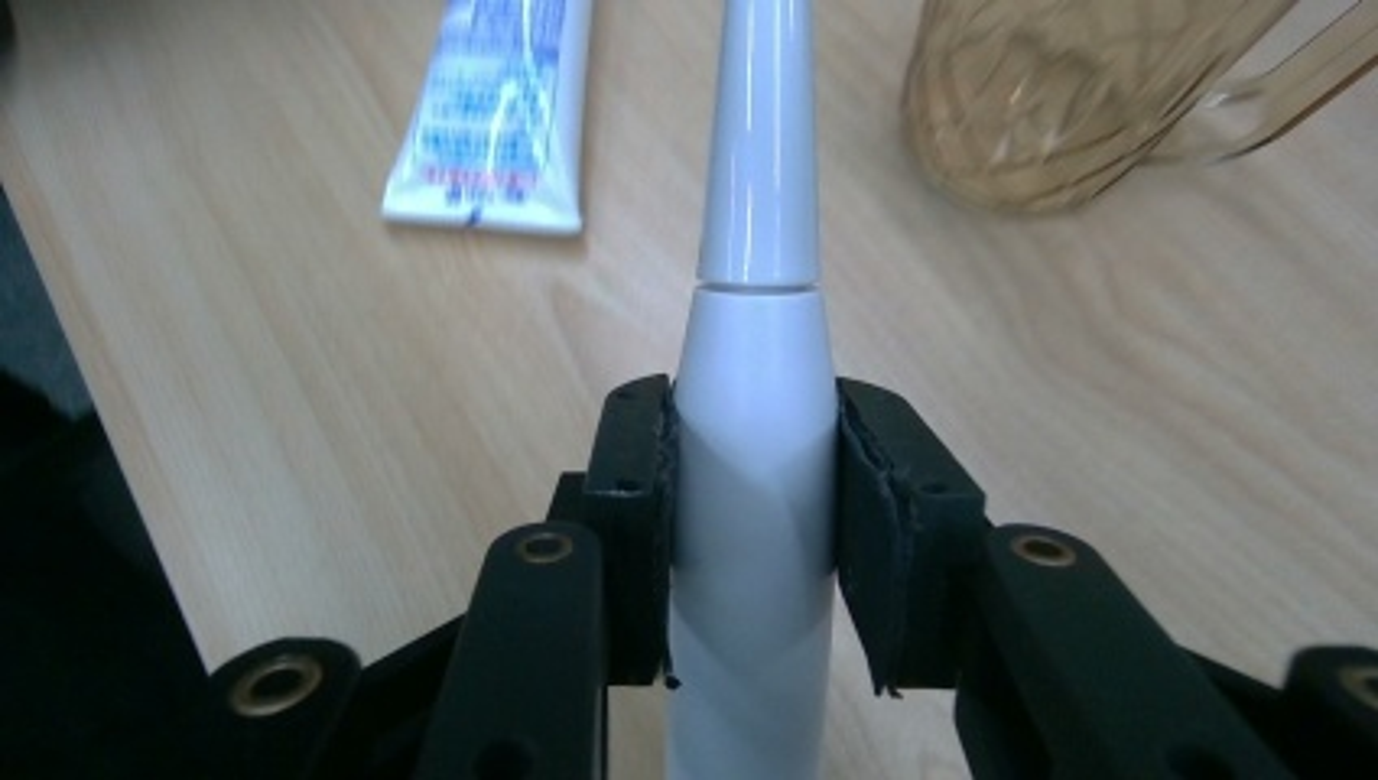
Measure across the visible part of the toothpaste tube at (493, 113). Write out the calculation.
Physical span ~ 4.8 cm
Opposite edges: (418, 110), (581, 117)
Span in the image = sqrt((581 - 418)**2 + (117 - 110)**2) = 163 px
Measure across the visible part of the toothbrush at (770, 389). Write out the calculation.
Physical span ~ 2.0 cm
Opposite edges: (677, 388), (833, 391)
Span in the image = sqrt((833 - 677)**2 + (391 - 388)**2) = 156 px
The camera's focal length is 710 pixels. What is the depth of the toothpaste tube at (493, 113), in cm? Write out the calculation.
Depth = focal length * physical span / span in the image = 710 * 4.8 / 163 = 20.9 cm
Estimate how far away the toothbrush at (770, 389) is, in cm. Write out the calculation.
Depth = focal length * physical span / span in the image = 710 * 2.0 / 156 = 9.1 cm
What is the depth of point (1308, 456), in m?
0.178
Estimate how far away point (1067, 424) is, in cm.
18.5
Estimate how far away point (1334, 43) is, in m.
0.174
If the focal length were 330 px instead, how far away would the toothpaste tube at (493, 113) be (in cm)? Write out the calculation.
Depth = focal length * physical span / span in the image = 330 * 4.8 / 163 = 9.7 cm
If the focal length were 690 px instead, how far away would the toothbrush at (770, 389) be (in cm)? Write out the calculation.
Depth = focal length * physical span / span in the image = 690 * 2.0 / 156 = 8.8 cm
